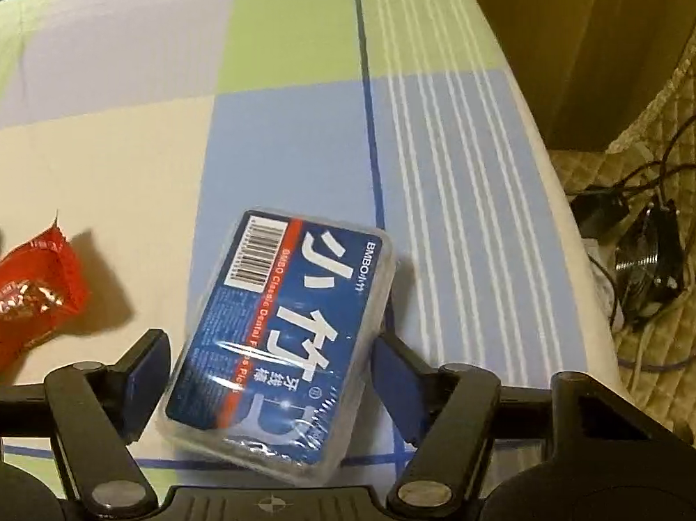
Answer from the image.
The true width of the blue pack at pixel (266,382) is 5 centimeters.
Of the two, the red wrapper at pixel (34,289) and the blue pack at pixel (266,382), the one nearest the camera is the blue pack.
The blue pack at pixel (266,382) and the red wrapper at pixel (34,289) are 10 centimeters apart.
